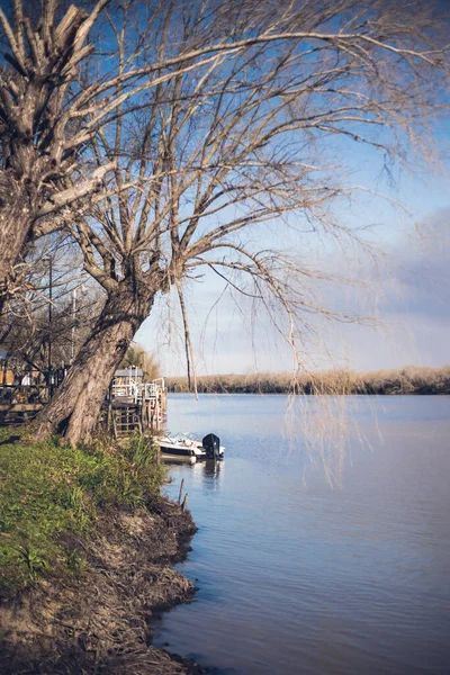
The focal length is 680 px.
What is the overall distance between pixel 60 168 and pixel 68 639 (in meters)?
5.07

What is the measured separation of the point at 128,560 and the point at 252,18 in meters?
8.77

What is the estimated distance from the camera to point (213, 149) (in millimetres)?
12578

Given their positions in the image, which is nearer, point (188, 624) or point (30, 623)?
point (30, 623)

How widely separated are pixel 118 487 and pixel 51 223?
552 cm

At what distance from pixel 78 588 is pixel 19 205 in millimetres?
4310

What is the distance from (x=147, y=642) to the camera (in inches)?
320

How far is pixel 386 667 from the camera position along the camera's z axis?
854cm

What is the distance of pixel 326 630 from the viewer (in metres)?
9.74

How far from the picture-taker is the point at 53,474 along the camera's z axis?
11.0 metres

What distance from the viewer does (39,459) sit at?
11.7 m

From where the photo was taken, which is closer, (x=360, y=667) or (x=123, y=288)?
(x=360, y=667)

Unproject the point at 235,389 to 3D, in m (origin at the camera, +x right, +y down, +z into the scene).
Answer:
(0.20, 0.97, 12.54)

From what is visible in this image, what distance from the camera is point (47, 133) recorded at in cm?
808

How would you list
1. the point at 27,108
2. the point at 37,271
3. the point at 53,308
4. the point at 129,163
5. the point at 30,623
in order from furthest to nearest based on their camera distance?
the point at 53,308, the point at 37,271, the point at 129,163, the point at 27,108, the point at 30,623

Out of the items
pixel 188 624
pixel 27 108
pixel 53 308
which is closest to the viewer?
pixel 27 108

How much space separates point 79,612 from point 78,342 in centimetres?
2346

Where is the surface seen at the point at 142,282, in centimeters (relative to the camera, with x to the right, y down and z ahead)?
(-161, -106, 1320)

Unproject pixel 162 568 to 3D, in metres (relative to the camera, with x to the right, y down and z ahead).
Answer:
(-0.96, 3.56, 10.45)

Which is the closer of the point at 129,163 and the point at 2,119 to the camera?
the point at 2,119

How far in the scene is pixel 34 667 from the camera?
5859 mm

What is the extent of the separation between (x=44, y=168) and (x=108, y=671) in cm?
533

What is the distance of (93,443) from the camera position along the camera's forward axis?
13570 millimetres
